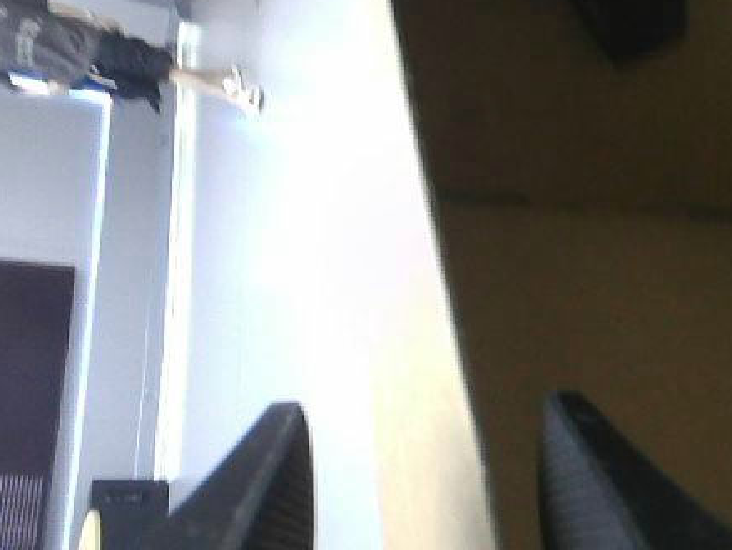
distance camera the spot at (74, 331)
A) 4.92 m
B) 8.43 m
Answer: A) 4.92 m
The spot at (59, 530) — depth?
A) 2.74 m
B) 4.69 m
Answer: B) 4.69 m
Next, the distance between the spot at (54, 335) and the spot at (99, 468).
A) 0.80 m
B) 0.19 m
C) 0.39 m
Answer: A) 0.80 m
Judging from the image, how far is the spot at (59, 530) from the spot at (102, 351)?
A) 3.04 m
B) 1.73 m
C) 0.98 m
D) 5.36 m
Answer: C) 0.98 m
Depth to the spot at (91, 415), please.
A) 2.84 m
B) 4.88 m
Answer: B) 4.88 m
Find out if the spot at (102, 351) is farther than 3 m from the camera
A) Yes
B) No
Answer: A) Yes
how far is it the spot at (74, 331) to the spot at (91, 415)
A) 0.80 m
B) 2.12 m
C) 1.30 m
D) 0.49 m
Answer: D) 0.49 m
